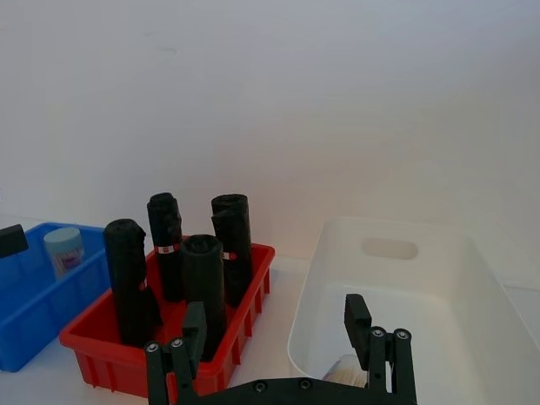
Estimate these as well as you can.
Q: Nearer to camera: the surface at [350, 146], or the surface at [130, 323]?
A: the surface at [130, 323]
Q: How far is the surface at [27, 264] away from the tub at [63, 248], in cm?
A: around 10.4 cm
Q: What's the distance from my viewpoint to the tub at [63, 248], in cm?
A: around 51.2 cm
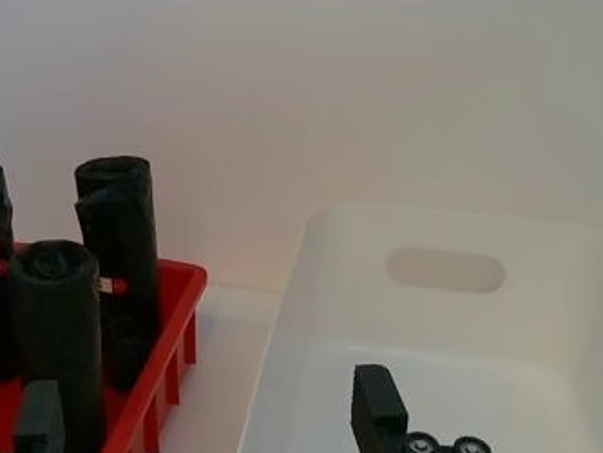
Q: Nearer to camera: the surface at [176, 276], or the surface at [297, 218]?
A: the surface at [176, 276]
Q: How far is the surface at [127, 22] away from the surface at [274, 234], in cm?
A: around 21.2 cm
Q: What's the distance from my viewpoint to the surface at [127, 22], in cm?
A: around 54.0 cm
